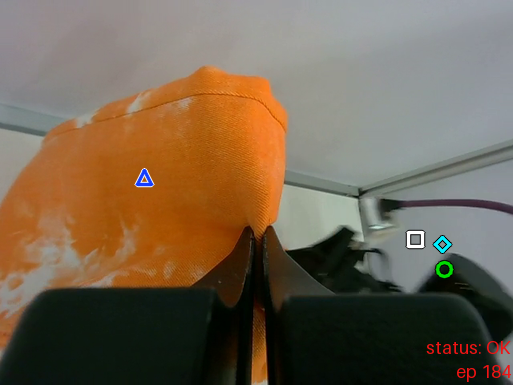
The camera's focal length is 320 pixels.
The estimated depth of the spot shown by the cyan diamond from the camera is 626 millimetres.
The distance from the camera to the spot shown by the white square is 670 millimetres.
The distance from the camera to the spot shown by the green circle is 269 millimetres.
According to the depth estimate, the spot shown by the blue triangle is 167 millimetres from the camera.
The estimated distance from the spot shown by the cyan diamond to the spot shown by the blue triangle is 636 millimetres.
